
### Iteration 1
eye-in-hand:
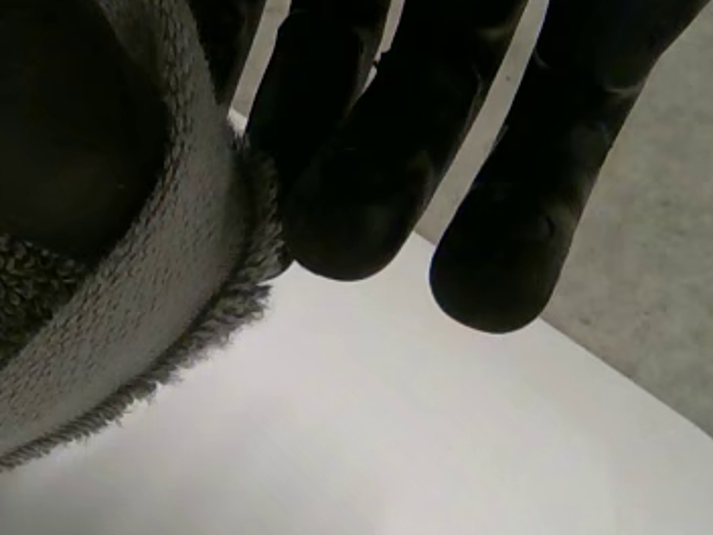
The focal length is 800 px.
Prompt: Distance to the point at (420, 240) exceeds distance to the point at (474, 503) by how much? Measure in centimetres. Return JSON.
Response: {"answer_cm": 31.4}

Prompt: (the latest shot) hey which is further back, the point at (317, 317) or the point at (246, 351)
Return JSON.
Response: {"answer": "point at (317, 317)"}


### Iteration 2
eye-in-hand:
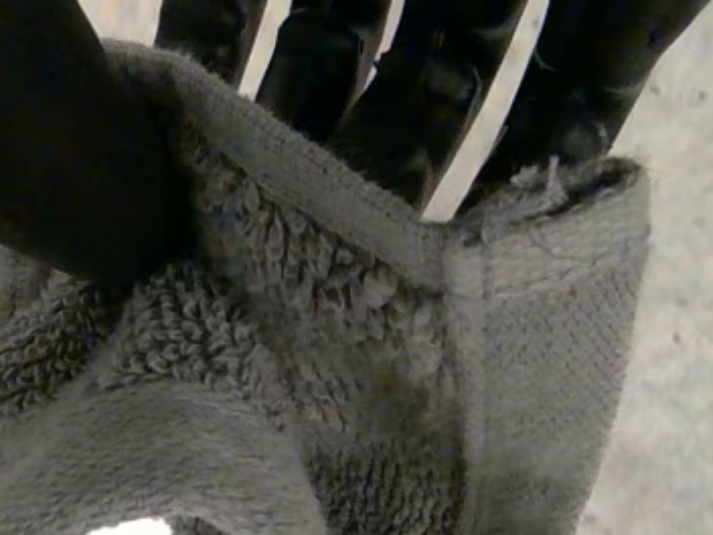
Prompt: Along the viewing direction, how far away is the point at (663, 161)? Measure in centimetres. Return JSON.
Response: {"answer_cm": 64.7}

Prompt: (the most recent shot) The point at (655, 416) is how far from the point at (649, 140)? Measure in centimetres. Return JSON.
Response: {"answer_cm": 21.2}

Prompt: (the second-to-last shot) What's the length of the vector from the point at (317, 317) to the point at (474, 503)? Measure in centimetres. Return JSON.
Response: {"answer_cm": 13.4}


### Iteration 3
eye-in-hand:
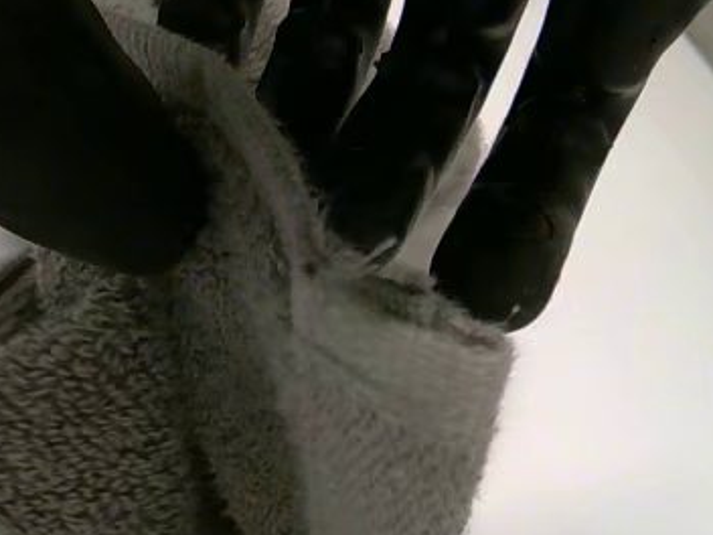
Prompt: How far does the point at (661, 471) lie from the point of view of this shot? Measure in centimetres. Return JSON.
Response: {"answer_cm": 30.1}

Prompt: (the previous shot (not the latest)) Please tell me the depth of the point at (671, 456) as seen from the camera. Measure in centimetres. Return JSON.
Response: {"answer_cm": 64.7}

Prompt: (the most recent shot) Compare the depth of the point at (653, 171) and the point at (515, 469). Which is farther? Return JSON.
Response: {"answer": "point at (653, 171)"}

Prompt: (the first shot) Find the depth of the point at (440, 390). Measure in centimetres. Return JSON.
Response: {"answer_cm": 44.0}

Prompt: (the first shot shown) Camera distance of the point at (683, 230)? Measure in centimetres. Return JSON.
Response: {"answer_cm": 64.1}

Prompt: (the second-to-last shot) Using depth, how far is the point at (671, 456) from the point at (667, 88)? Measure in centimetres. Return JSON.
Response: {"answer_cm": 28.0}

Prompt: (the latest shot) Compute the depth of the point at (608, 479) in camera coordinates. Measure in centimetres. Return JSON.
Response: {"answer_cm": 28.2}

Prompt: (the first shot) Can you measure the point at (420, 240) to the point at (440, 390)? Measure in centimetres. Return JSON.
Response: {"answer_cm": 24.7}

